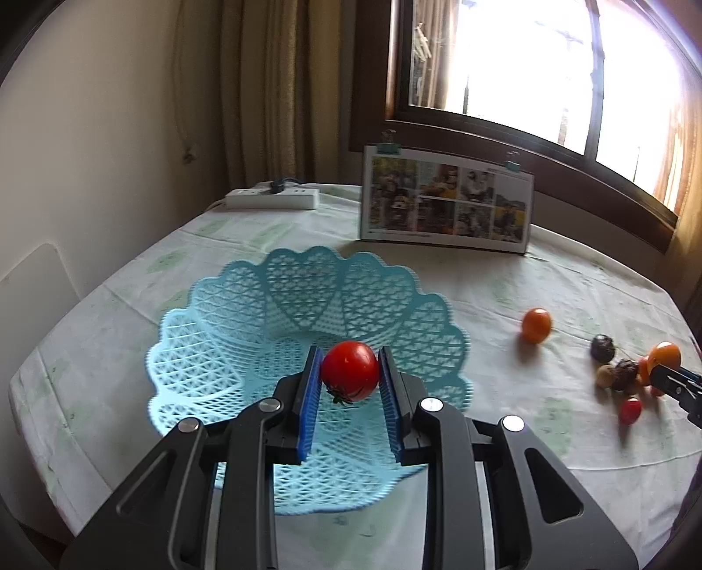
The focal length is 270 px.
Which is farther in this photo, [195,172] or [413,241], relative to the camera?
[195,172]

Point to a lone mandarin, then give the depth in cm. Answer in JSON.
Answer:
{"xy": [536, 325], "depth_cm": 22.5}

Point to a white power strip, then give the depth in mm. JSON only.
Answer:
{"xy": [272, 199], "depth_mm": 480}

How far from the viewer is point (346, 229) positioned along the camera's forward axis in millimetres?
426

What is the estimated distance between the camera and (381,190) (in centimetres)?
37.0

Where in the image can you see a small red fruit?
(630, 410)

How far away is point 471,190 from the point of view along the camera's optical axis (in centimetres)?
36.6

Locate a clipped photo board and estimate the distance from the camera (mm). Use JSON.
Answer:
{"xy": [447, 202], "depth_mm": 374}

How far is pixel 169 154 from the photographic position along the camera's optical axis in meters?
0.575

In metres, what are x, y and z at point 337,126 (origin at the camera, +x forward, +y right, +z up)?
(0.714, -0.033, 0.488)

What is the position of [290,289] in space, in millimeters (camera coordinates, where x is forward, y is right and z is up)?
(252, -55, -2)

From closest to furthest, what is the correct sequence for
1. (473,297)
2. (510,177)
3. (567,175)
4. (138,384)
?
1. (138,384)
2. (473,297)
3. (510,177)
4. (567,175)

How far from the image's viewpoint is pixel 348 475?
124mm

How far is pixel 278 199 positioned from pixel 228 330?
335mm

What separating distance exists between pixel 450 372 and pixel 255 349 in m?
0.159

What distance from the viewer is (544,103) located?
1.991 feet

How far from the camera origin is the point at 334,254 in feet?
0.832

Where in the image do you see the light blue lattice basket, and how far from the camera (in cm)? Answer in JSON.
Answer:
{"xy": [246, 333], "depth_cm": 22.4}

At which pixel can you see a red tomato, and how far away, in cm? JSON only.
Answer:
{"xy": [349, 371], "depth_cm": 10.7}

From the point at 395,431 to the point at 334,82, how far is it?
2.754 feet

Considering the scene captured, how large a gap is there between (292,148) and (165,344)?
2.284ft

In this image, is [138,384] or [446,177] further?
[446,177]

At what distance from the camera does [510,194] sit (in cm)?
36.5
